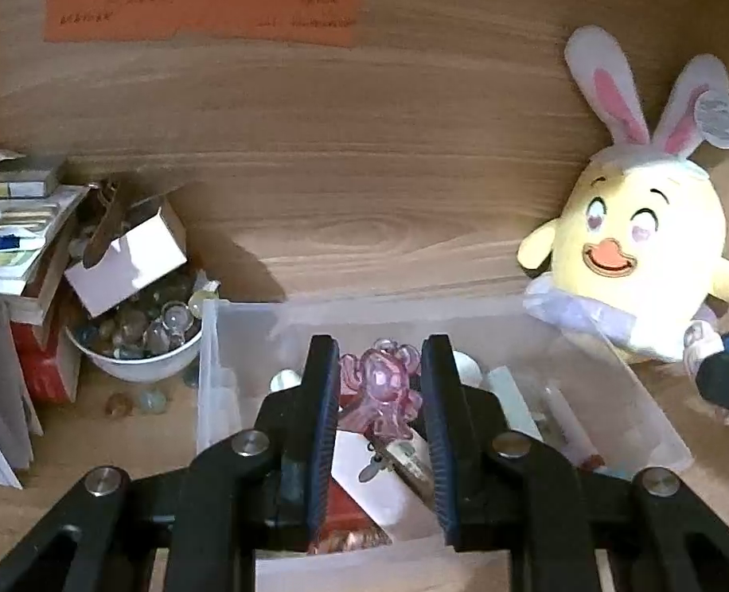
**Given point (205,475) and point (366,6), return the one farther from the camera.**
Point (366,6)

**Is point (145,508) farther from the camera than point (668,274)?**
No

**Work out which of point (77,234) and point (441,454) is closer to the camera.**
Point (441,454)

